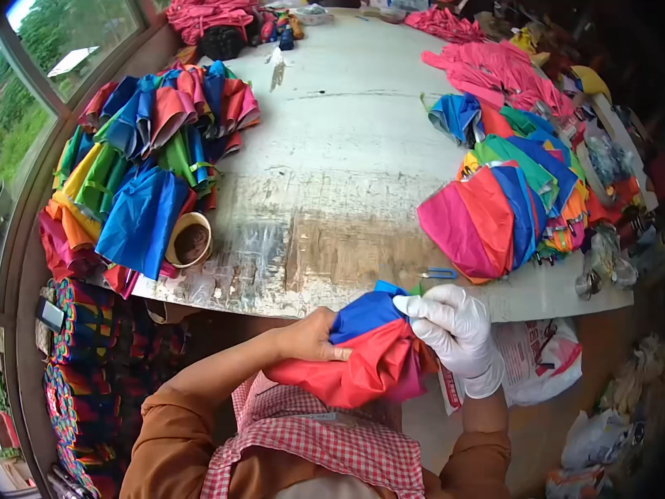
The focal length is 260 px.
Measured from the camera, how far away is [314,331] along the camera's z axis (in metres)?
0.309

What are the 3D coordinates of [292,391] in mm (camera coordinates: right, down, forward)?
(-66, 246, 390)

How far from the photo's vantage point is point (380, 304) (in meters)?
0.256

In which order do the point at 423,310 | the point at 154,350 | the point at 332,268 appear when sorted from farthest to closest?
the point at 154,350 → the point at 332,268 → the point at 423,310

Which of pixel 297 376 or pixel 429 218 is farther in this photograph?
pixel 429 218

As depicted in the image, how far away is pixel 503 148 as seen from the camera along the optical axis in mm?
619

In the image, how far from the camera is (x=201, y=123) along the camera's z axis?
0.679m

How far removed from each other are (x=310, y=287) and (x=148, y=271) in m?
0.419

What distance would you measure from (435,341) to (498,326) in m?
0.995

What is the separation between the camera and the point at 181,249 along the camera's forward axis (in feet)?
1.905

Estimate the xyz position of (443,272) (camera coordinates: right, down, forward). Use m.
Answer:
(0.291, 0.059, 0.621)

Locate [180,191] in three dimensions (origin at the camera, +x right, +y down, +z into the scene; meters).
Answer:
(-0.394, -0.155, 0.572)

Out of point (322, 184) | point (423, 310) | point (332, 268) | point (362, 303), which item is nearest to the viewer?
point (423, 310)

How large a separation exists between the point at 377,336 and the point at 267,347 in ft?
0.529

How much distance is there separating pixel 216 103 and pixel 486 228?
0.908 m

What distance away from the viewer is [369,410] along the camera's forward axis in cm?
37.3

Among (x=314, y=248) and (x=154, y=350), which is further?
(x=154, y=350)

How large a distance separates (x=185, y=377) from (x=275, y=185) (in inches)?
21.43

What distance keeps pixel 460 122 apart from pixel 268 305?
2.776 ft

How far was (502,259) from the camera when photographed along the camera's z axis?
558 millimetres

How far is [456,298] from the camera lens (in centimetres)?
22.1

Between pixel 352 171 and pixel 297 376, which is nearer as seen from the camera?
pixel 297 376

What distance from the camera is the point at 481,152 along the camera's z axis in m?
0.660
